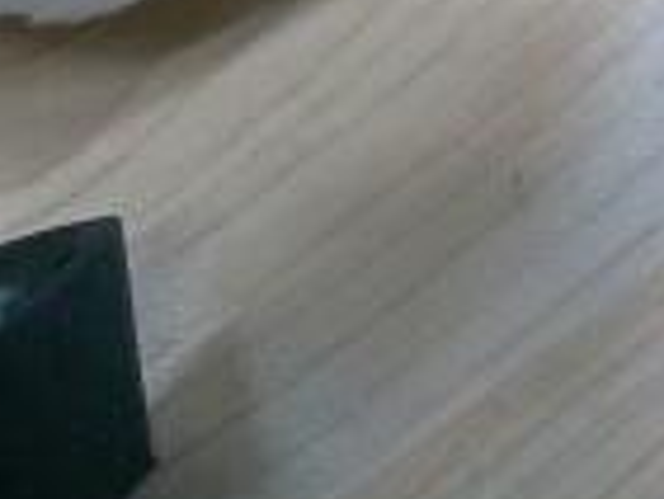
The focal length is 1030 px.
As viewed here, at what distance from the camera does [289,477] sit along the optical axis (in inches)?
3.85

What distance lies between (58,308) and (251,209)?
1.35 inches

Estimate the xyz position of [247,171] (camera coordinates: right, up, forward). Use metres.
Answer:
(-0.008, 0.008, 0.112)

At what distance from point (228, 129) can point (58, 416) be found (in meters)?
0.044

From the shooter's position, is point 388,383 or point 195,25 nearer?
point 388,383

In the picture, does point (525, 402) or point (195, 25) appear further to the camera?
point (195, 25)

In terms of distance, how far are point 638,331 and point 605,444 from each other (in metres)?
0.012

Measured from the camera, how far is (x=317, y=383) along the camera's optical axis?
10.1 cm

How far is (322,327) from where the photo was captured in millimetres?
103

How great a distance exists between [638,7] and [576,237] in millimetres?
30

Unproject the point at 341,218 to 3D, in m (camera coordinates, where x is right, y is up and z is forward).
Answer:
(0.001, 0.003, 0.108)

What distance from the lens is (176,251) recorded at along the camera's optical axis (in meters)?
0.110

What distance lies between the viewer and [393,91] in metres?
0.113

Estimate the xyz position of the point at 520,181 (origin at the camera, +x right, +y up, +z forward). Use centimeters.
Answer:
(2.0, 0.7, 10.6)

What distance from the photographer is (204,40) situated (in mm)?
120

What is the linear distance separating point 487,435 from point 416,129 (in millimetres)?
34

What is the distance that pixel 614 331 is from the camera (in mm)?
98

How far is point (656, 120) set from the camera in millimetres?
106

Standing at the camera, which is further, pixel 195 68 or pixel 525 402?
pixel 195 68

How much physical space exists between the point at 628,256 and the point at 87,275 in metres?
0.051

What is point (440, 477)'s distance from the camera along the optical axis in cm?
9.5
